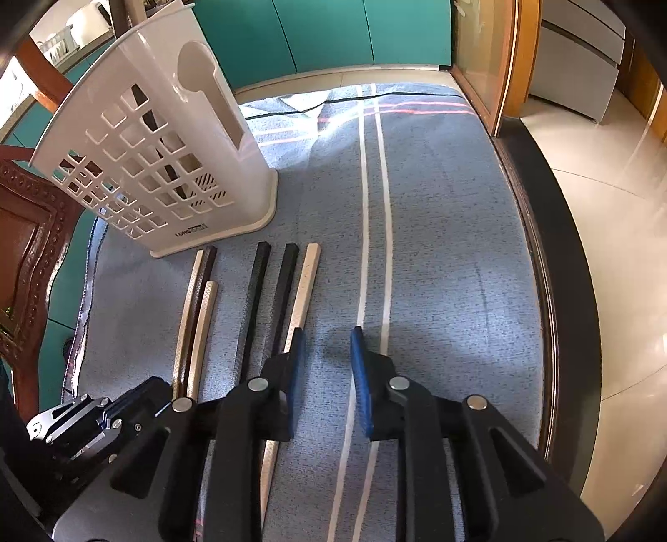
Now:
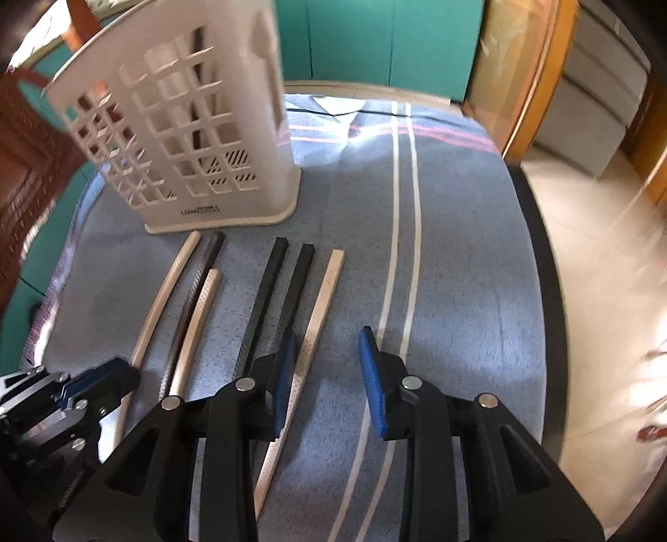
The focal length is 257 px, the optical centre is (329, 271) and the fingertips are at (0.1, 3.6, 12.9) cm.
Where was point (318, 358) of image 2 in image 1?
[305, 348]
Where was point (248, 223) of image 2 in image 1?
[235, 233]
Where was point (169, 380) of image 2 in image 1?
[183, 384]
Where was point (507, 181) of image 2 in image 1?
[484, 143]
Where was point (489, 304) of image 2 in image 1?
[468, 275]
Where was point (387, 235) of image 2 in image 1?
[358, 222]
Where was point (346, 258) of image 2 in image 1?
[322, 251]
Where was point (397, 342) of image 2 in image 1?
[377, 326]
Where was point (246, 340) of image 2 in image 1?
[241, 339]
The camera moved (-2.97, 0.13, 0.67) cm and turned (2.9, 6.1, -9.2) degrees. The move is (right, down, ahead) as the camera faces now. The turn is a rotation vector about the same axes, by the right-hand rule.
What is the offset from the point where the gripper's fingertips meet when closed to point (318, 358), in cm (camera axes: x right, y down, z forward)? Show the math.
In image 1: (305, 348)
Lens distortion: small
Without the rotation = (305, 348) rotated by (-2.9, -6.1, 9.2) degrees = (263, 357)
Shift in x = 263 - 318 = -55 px
Pixels from centre = 263 - 329 = -66 px
Depth = (focal length * move right - pixels from centre * move ahead) / shift = (257 * (-2.97) - (-66) * 0.67) / (-55) = (-763.29 - (-44.22)) / (-55) = -719.07 / (-55) = 13.1 cm
Right of the camera ~ -0.6 cm
Down from the camera ~ 4.6 cm
Offset = (right, down, depth) - fingertips = (-0.6, 4.6, 13.1) - (0.1, 3.6, 12.9) = (-0.7, 1.0, 0.2) cm
Would closing now pinch that exact spot? yes
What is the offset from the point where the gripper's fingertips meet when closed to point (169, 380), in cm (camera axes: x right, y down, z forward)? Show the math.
In image 1: (183, 384)
Lens distortion: too large to triangulate
Depth ~ 12.2 cm
Right of the camera ~ -9.6 cm
Down from the camera ~ 6.5 cm
Offset = (right, down, depth) - fingertips = (-9.6, 6.5, 12.2) - (0.1, 3.6, 12.9) = (-9.7, 2.9, -0.7) cm
Would closing now pinch that exact spot? no
